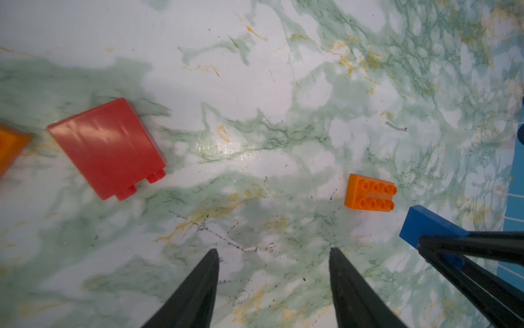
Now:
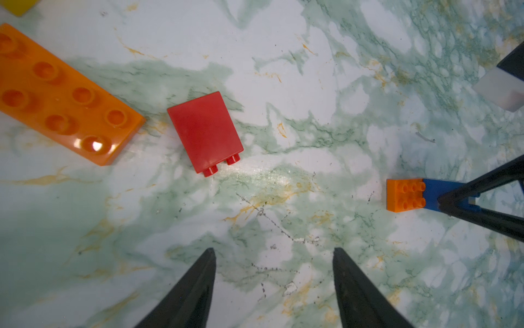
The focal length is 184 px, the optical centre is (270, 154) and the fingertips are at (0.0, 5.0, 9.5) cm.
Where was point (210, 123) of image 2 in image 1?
[115, 138]
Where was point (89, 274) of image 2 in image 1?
out of view
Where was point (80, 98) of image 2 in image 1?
out of view
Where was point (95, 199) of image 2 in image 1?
out of view
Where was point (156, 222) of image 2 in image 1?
[64, 254]
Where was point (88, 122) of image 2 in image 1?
out of view
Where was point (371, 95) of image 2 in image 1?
[335, 84]
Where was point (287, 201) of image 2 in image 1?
[233, 212]
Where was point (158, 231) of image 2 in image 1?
[70, 264]
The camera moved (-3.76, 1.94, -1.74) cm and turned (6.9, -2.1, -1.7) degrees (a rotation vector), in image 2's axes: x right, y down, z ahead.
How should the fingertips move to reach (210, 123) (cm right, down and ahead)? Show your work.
In image 1: (115, 138)
Lens distortion: small
Corrected for the turn = (115, 138) rotated by (-6.9, 2.1, 1.7) degrees = (127, 156)
Shift in x = 127 - 210 = -83 px
Pixels from centre = 127 - 270 = -143 px
Depth = (focal length · move right - pixels from centre · move ahead) / shift = (184 · (-3.76) - (-143) · (-1.74)) / (-83) = (-691.84 - 248.82) / (-83) = -940.66 / (-83) = 11.3 cm
Right of the camera = (x - centre x) · depth / focal length = (210 - 270) · 11.3 / 184 = -3.7 cm
Down from the camera = (y - centre y) · depth / focal length = (123 - 154) · 11.3 / 184 = -1.9 cm
From the fingertips = (right, down, depth) - fingertips = (-3.7, -1.9, 11.3) - (0.0, 5.0, 9.5) = (-3.7, -6.9, 1.8) cm
Between the fingers? no
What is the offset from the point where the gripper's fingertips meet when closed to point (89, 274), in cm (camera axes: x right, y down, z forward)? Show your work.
In image 1: out of view, so can't triangulate
Estimated depth ≈ 10.0 cm
Right of the camera ≈ -9.9 cm
Down from the camera ≈ 6.1 cm
From the fingertips = (right, down, depth) - fingertips = (-9.9, 6.1, 10.0) - (0.0, 5.0, 9.5) = (-9.9, 1.1, 0.5) cm
Between the fingers? no
